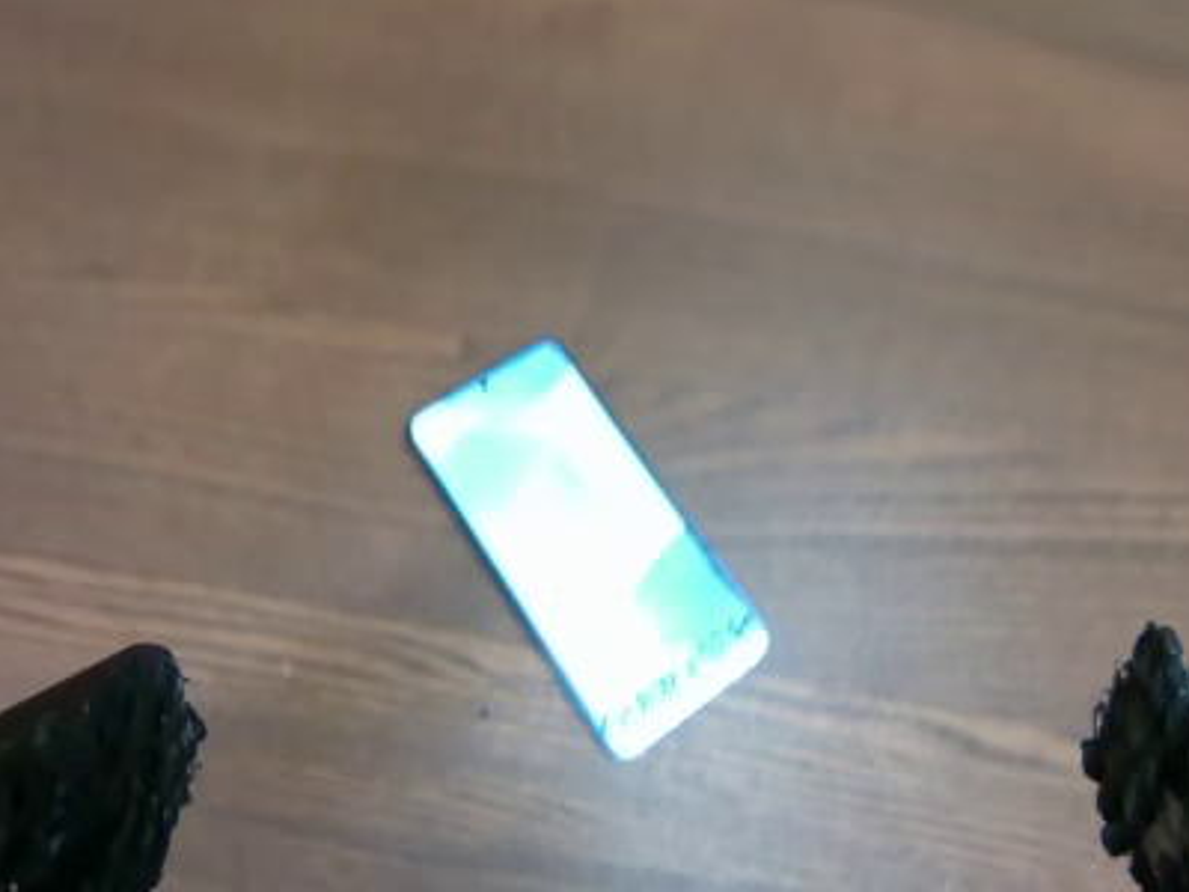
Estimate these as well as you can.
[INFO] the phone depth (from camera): 37.7 centimeters
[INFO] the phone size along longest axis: 15.8 centimeters
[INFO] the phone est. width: 7.2 centimeters
